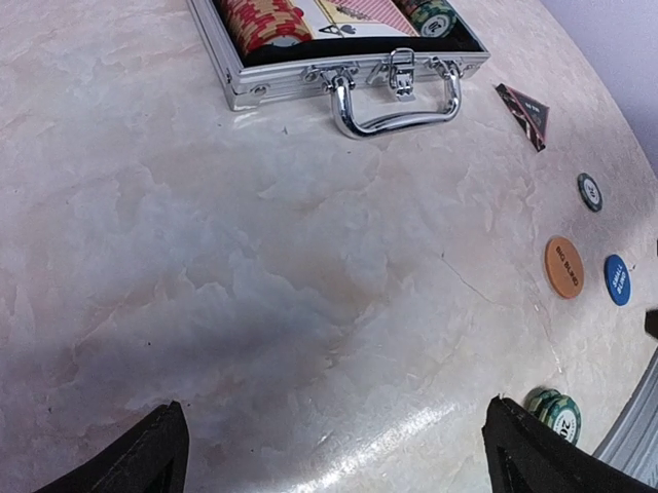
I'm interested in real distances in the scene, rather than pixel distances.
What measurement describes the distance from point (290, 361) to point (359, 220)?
8.2 centimetres

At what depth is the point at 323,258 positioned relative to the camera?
18.0 cm

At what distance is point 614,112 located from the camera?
15.67 inches

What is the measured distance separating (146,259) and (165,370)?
5.1cm

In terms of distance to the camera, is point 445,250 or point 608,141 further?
point 608,141

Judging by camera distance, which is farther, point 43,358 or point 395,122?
point 395,122

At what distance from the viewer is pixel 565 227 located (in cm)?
25.6

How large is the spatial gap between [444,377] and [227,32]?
0.745 ft

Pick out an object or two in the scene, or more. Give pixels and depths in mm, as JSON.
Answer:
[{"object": "orange disc", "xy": [564, 267], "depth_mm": 236}, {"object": "blue disc", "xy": [616, 280], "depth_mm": 260}, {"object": "green chip", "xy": [588, 191], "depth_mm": 284}, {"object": "dark triangular marker", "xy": [524, 114], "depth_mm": 270}]

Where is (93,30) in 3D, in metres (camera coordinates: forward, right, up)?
(0.176, -0.159, 0.145)

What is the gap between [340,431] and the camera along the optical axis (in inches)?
6.13

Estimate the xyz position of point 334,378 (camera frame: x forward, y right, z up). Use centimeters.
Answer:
(16.3, 0.2, -6.2)

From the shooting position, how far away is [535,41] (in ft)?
1.195

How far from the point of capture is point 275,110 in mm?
198

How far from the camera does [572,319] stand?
0.228 metres

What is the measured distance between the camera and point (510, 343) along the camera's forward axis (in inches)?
7.95

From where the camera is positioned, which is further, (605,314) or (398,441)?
(605,314)

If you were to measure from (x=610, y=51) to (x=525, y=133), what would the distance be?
404mm
